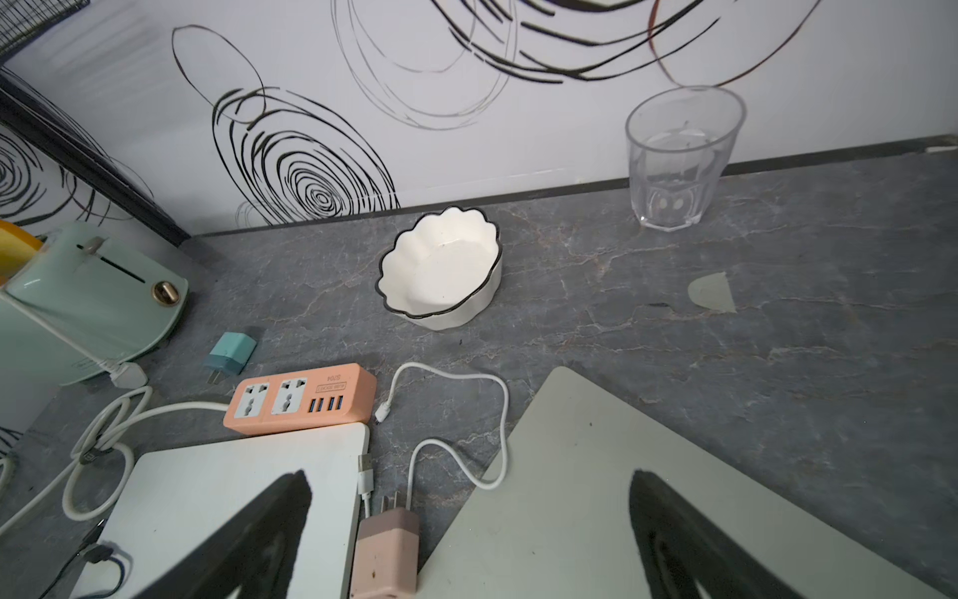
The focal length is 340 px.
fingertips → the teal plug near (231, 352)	43.3 cm
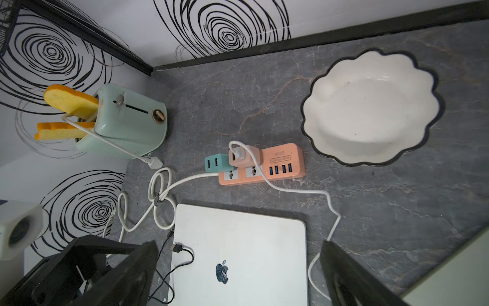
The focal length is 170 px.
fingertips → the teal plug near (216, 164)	20.0 cm
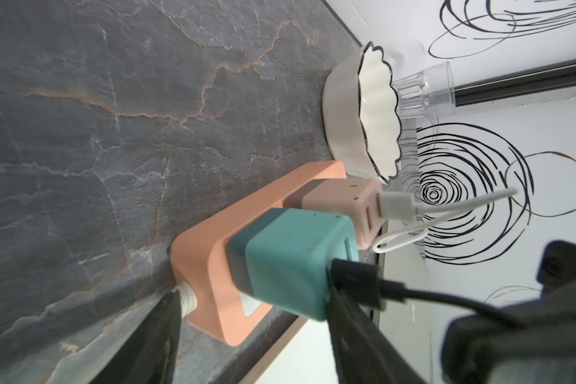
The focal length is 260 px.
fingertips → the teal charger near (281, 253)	2.0 cm
